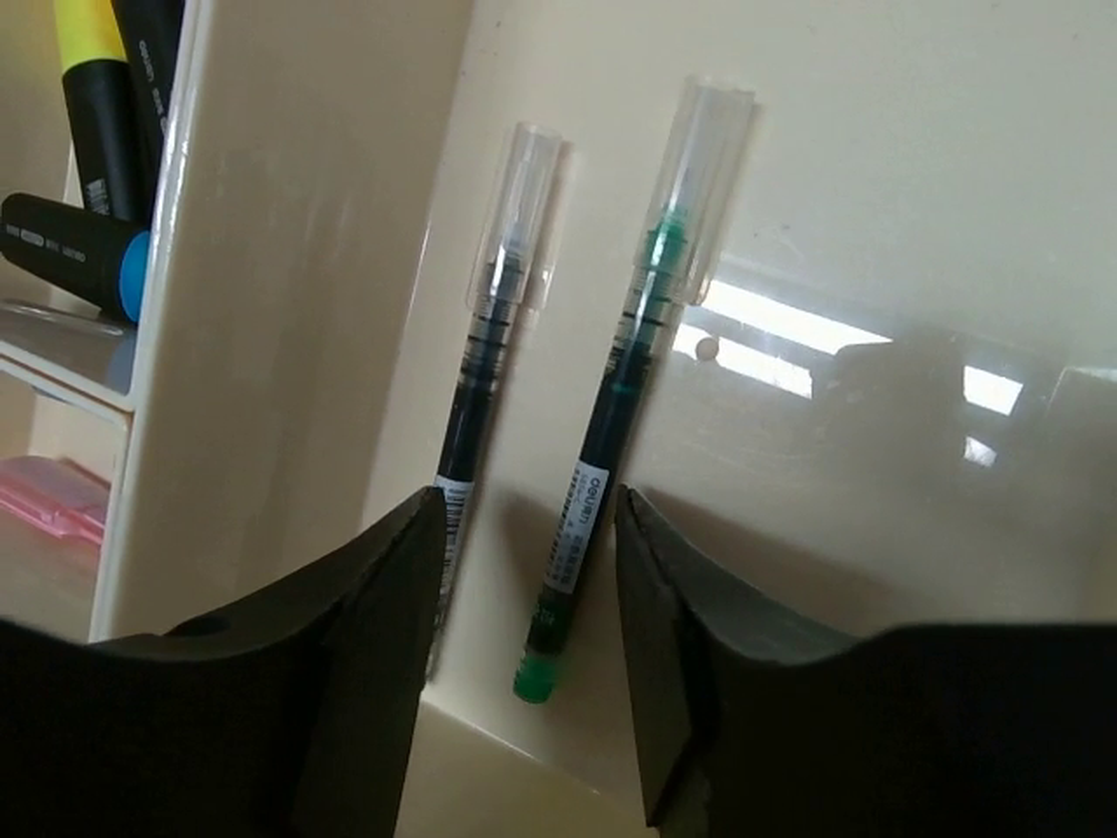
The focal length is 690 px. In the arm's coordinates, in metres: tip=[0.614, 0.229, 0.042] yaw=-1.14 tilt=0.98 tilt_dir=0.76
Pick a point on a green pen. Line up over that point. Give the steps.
Green pen: pixel (676, 245)
Where the gripper would land: (561, 500)
Offset right in the picture ≈ 0.030 m
Offset up in the picture ≈ 0.056 m
Picture right, in the arm's axes = (cos(yaw), sin(yaw)) = (cos(-1.14), sin(-1.14)) = (0.418, -0.909)
Picture up, in the arm's axes = (-sin(yaw), cos(yaw)) = (0.909, 0.418)
Move = offset right × picture right + offset up × picture up = 0.030 × (0.418, -0.909) + 0.056 × (0.909, 0.418) = (0.063, -0.004) m
Target = tip + move = (0.614, 0.229) + (0.063, -0.004) = (0.677, 0.225) m
Distance to move = √(0.063² + (-0.004)²) = 0.063 m
Lined up before moving (within 0.02 m)? 0.063 ≥ 0.02, so no
